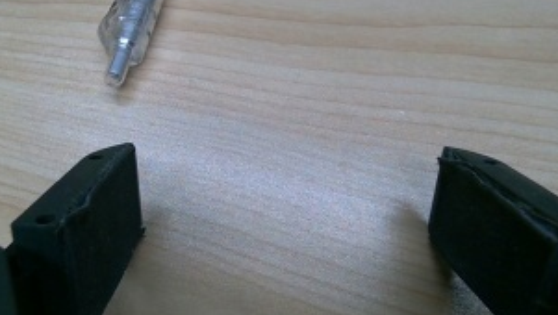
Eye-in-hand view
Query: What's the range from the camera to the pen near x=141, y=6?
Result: 12.5 cm
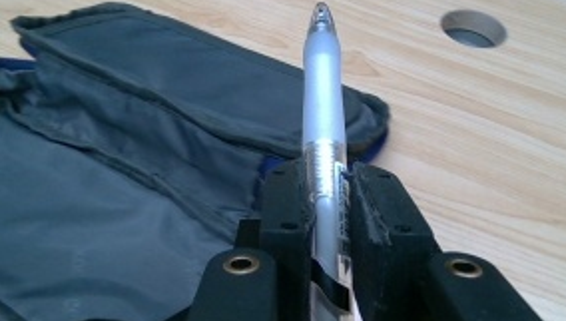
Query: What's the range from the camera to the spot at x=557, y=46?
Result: 31.7 cm
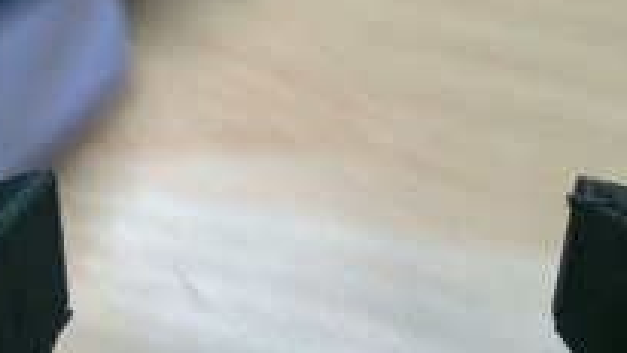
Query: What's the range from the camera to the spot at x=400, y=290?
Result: 15.2 cm
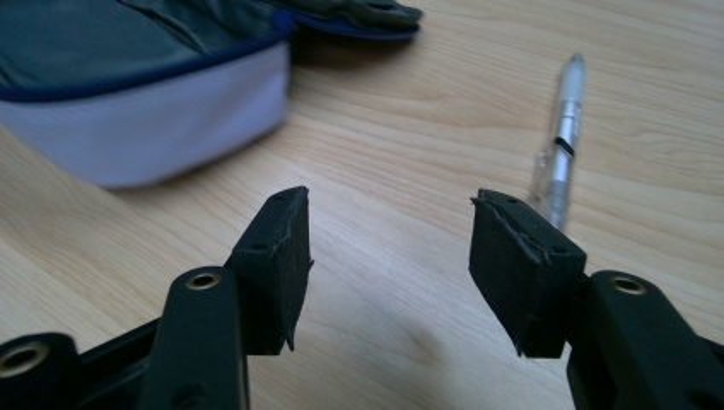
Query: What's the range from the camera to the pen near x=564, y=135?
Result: 17.3 cm
